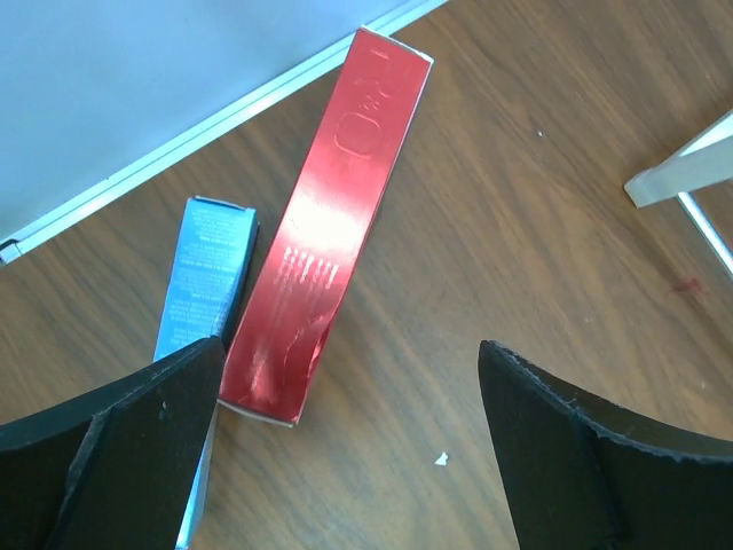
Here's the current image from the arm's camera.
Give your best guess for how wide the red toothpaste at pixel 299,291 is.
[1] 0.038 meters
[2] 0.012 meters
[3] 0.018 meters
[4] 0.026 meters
[1] 0.038 meters
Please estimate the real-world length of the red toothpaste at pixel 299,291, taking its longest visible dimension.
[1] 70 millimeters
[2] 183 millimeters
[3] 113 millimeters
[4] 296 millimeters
[2] 183 millimeters
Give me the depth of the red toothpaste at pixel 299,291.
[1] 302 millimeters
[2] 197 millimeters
[2] 197 millimeters
